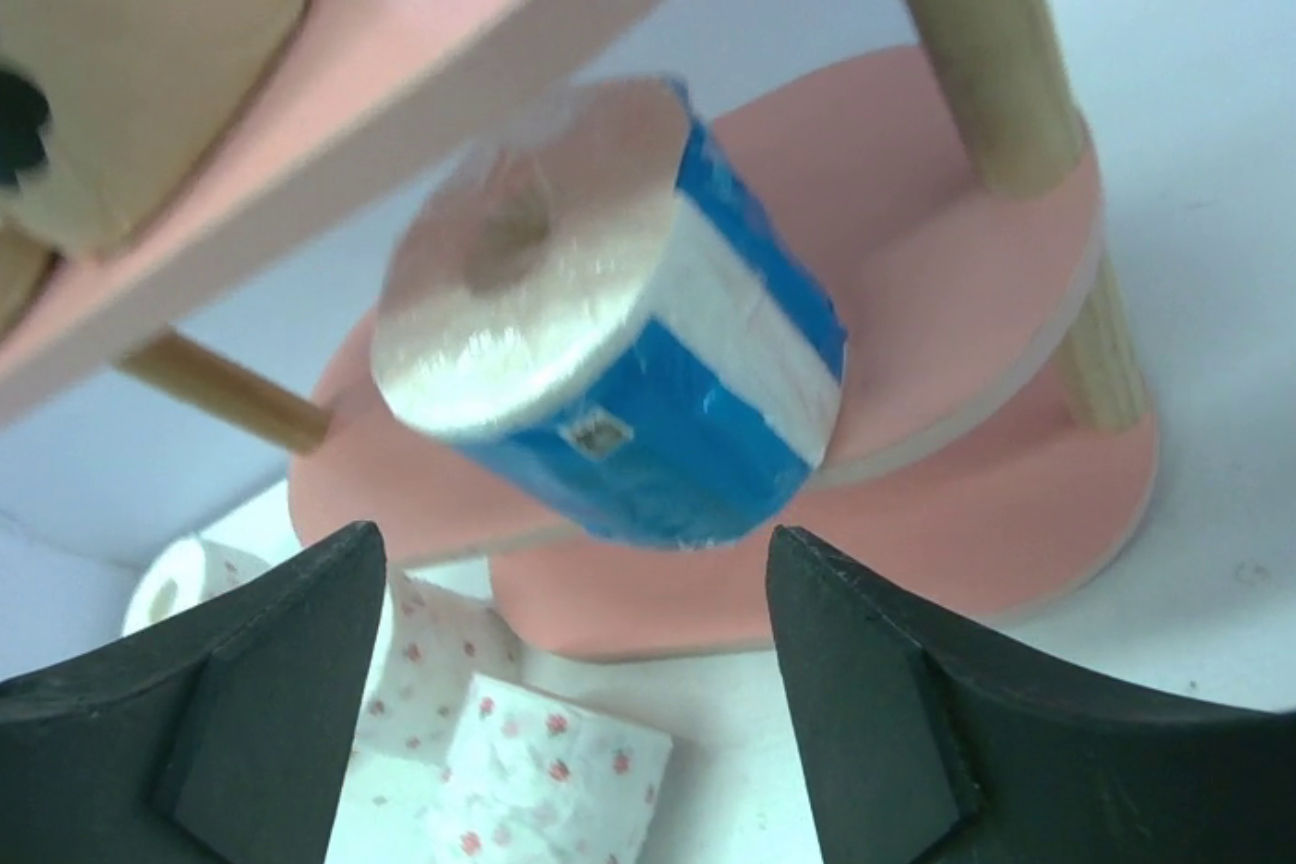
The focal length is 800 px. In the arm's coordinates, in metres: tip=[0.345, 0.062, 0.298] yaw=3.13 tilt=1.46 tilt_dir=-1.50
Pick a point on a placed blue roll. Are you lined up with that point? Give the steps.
Placed blue roll: at (682, 407)
Spot straight below the gripper: (980, 768)
Gap right in the image ≈ 0.005 m, after correcting for the viewing angle (in raw pixels, the point is left of the landing spot)
Gap up in the image ≈ 0.047 m
Image right, in the arm's axes = (cos(yaw), sin(yaw)) = (cos(3.13), sin(3.13)) = (-1.000, 0.012)
Image up, in the arm's axes = (-sin(yaw), cos(yaw)) = (-0.012, -1.000)
Move = gap right * image right + gap up * image up = 0.005 * (-1.000, 0.012) + 0.047 * (-0.012, -1.000) = (-0.006, -0.047) m
Target = tip + move = (0.345, 0.062) + (-0.006, -0.047) = (0.339, 0.015) m
Length of the move = sqrt((-0.006)^2 + (-0.047)^2) = 0.047 m
Lined up (within 0.02 m)? 0.047 >= 0.02, so no
